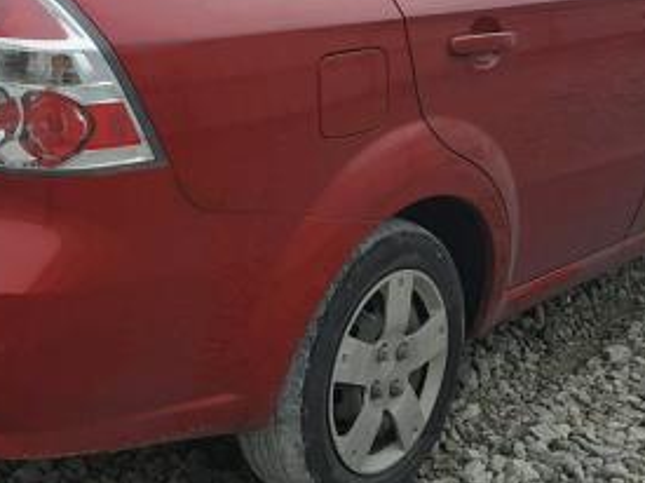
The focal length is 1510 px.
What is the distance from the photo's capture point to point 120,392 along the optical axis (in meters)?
2.61

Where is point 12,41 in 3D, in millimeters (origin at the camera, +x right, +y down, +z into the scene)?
(-496, -320, 2373)

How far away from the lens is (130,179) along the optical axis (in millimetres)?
2463

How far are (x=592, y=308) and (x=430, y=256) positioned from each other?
1.51 meters

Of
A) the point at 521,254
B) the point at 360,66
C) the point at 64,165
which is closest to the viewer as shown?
the point at 64,165

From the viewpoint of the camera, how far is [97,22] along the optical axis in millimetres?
2419

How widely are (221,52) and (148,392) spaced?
0.61 meters

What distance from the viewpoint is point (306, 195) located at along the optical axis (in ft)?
9.09

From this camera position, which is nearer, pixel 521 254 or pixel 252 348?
pixel 252 348

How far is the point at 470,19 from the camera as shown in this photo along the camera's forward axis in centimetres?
313

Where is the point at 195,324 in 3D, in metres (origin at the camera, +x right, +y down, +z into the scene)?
(-0.22, 0.15, 2.66)

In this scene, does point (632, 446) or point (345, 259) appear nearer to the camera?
point (345, 259)

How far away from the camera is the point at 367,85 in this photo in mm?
2870

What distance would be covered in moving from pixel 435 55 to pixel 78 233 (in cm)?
93

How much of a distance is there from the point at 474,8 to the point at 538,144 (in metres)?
0.43

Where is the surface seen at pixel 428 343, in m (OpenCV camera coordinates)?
(0.22, 0.21, 3.26)

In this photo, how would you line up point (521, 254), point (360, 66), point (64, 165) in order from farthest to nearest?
1. point (521, 254)
2. point (360, 66)
3. point (64, 165)

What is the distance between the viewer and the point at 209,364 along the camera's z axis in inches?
107

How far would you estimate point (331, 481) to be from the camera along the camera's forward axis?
310cm

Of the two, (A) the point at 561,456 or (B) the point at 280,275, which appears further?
(A) the point at 561,456

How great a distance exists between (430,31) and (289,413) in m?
0.80

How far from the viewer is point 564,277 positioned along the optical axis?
3775 millimetres

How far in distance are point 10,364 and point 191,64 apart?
1.91ft
